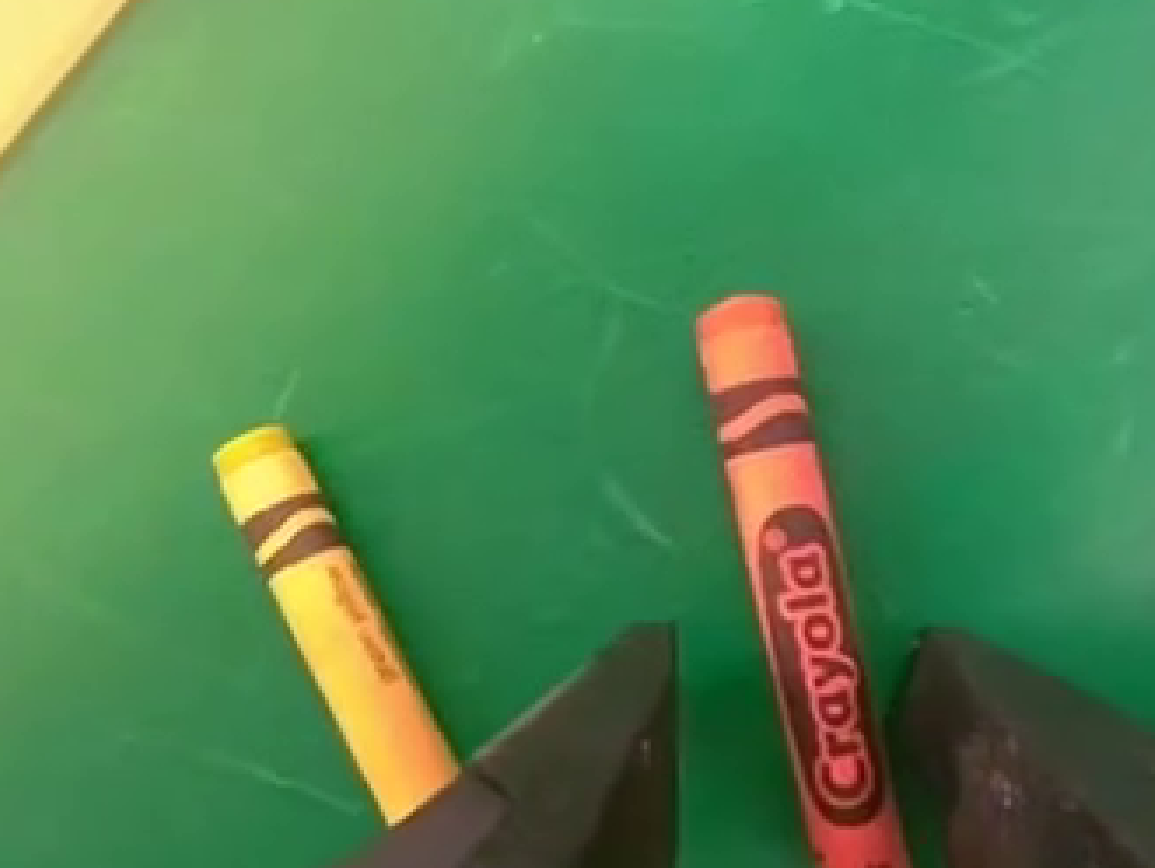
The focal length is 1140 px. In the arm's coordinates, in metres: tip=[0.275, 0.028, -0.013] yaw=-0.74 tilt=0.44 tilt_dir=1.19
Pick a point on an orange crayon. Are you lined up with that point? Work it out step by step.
Orange crayon: at (785, 519)
Where the gripper would land: (811, 673)
Error right in the picture ≈ -0.001 m
Error up in the picture ≈ 0.015 m
Picture right, in the arm's axes = (cos(yaw), sin(yaw)) = (cos(-0.74), sin(-0.74)) = (0.738, -0.674)
Picture up, in the arm's axes = (-sin(yaw), cos(yaw)) = (0.674, 0.738)
Move = error right * picture right + error up * picture up = -0.001 * (0.738, -0.674) + 0.015 * (0.674, 0.738) = (0.009, 0.012) m
Goal = tip + move = (0.275, 0.028) + (0.009, 0.012) = (0.284, 0.040) m
Distance to move = sqrt(0.009^2 + 0.012^2) = 0.015 m
Lined up (within 0.02 m)? 0.015 < 0.02, so yes
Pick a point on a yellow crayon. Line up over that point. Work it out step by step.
Yellow crayon: at (404, 761)
Where the gripper would land: (811, 673)
Error right in the picture ≈ -0.039 m
Error up in the picture ≈ -0.008 m
Picture right, in the arm's axes = (cos(yaw), sin(yaw)) = (cos(-0.74), sin(-0.74)) = (0.738, -0.674)
Picture up, in the arm's axes = (-sin(yaw), cos(yaw)) = (0.674, 0.738)
Move = error right * picture right + error up * picture up = -0.039 * (0.738, -0.674) + (-0.008) * (0.674, 0.738) = (-0.034, 0.020) m
Goal = tip + move = (0.275, 0.028) + (-0.034, 0.020) = (0.241, 0.048) m
Distance to move = sqrt((-0.034)^2 + 0.020^2) = 0.039 m
Lined up before moving (within 0.02 m)? 0.039 >= 0.02, so no
